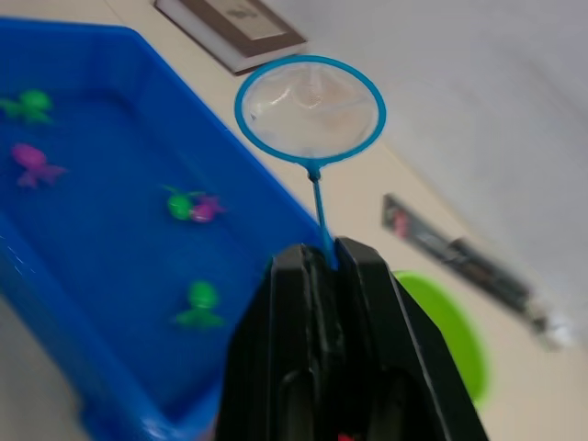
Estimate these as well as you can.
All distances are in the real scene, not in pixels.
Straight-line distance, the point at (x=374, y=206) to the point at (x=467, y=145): 23.0 centimeters.
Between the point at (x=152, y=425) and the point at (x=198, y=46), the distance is 50.6 centimeters.
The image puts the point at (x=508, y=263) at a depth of 62.0 centimeters.
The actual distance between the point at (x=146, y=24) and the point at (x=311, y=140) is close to 43.5 centimeters.
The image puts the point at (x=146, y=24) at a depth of 48.4 centimeters.
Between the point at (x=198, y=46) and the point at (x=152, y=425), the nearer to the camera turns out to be the point at (x=152, y=425).
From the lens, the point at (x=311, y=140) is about 17.7 centimeters away.
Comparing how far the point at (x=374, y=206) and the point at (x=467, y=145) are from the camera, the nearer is the point at (x=374, y=206).
